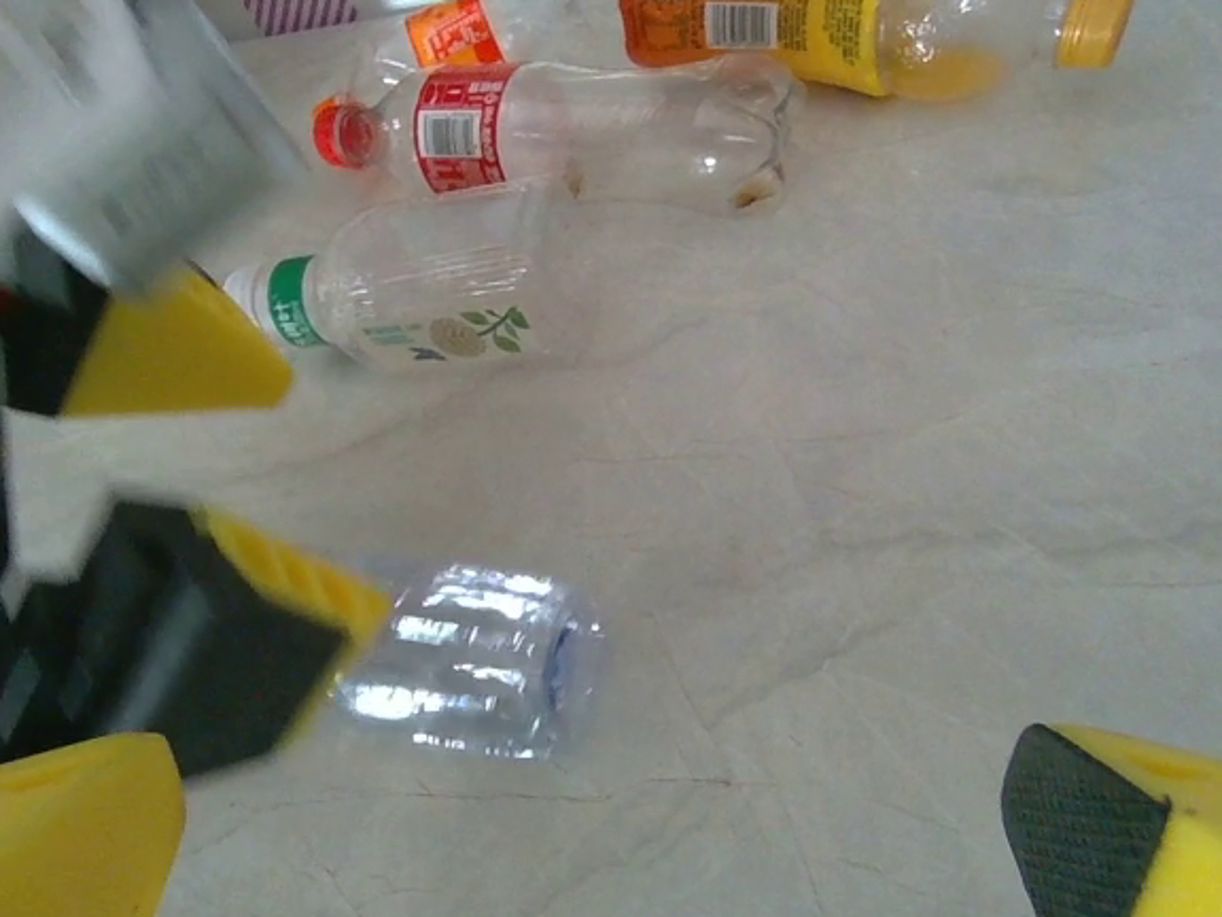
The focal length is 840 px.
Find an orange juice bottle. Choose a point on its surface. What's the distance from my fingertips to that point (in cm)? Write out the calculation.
Where the fingertips would meet: pixel (593, 773), depth ≈ 9.3 cm
Orange juice bottle: pixel (917, 22), depth ≈ 32.3 cm
Ahead = object depth - fingertip depth = 32.3 - 9.3 = 23.0 cm
Right of the fingertips ≈ 13.0 cm
Down from the fingertips ≈ -20.6 cm
Total distance = sqrt(ahead^2 + right^2 + down^2) = sqrt(23.0^2 + 13.0^2 + (-20.6)^2) = 33.5 cm
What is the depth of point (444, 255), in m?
0.31
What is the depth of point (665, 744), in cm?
25.3
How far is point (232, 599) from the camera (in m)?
0.14
